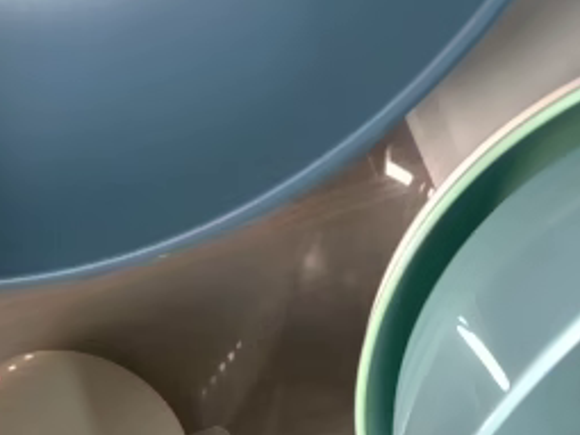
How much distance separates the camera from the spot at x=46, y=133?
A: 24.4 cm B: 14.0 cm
B: 14.0 cm

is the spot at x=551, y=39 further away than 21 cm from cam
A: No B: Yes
A: No

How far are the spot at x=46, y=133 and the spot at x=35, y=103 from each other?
1.0 cm

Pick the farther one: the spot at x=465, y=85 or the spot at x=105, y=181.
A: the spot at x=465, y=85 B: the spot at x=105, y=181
A: the spot at x=465, y=85

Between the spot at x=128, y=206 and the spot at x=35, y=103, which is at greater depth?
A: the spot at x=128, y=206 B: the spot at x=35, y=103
B: the spot at x=35, y=103

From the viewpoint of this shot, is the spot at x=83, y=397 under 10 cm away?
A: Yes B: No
B: No

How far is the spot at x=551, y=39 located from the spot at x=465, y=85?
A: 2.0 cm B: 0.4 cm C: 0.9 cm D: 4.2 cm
A: 2.0 cm

